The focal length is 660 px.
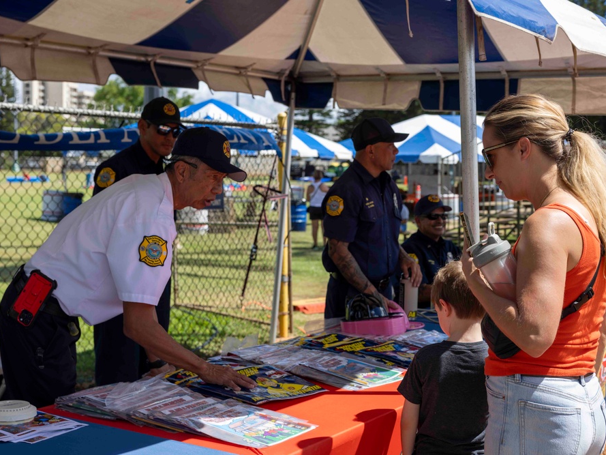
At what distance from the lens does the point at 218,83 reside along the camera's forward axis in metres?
5.03

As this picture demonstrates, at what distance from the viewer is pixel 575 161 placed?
1.73 meters

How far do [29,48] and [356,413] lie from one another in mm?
3102

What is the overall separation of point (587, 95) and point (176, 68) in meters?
3.05

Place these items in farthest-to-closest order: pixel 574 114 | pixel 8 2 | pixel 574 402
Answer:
pixel 574 114 → pixel 8 2 → pixel 574 402

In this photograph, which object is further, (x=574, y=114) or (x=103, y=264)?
(x=574, y=114)

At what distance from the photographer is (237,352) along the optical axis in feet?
9.21

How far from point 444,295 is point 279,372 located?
2.30ft

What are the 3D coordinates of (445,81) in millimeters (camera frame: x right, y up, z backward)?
(1098, 1124, -5083)

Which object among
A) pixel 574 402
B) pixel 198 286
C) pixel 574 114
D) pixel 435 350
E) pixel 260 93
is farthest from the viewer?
pixel 198 286

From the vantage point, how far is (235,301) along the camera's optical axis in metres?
8.91

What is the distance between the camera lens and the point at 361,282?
3.78 metres

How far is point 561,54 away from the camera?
4.29m

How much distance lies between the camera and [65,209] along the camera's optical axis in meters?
6.70

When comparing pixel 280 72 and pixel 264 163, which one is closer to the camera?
pixel 280 72

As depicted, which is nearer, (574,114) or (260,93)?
(574,114)

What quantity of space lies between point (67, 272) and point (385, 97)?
11.5ft

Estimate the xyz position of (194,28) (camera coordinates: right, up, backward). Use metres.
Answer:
(-0.69, 1.26, -4.20)

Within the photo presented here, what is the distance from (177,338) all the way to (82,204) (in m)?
4.43

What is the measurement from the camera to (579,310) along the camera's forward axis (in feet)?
5.52

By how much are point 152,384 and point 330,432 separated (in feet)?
2.25

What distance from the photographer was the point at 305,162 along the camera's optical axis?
53.3 metres

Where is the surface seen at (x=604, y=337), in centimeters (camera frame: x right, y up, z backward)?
(100, -37, -219)
